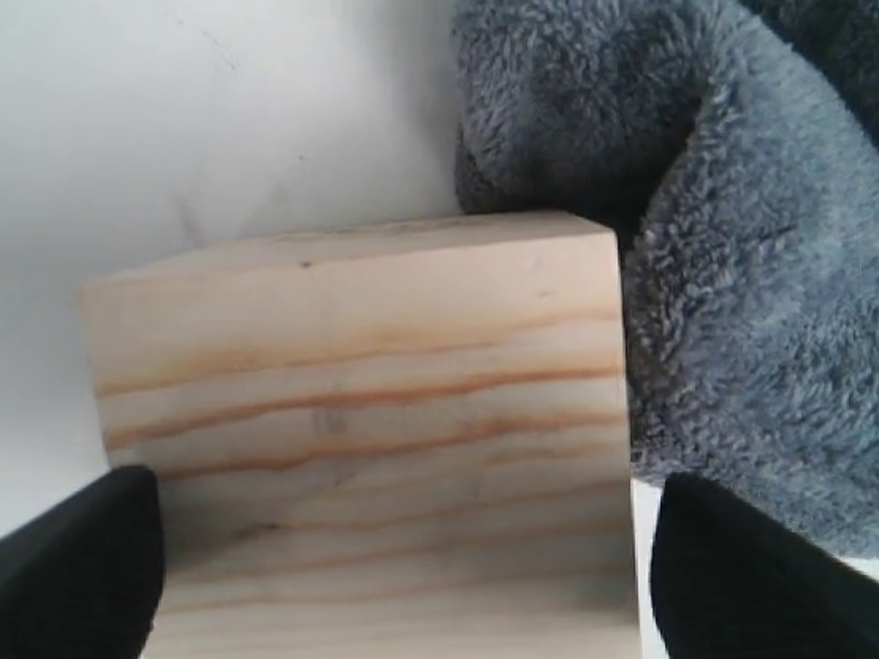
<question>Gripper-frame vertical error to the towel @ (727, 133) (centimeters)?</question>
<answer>6.3 cm up.</answer>
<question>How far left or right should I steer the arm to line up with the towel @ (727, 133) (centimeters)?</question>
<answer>4.6 cm right.</answer>
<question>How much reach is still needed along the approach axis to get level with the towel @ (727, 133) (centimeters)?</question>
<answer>1.5 cm.</answer>
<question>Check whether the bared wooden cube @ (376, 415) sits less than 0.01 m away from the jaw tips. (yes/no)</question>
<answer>No.</answer>
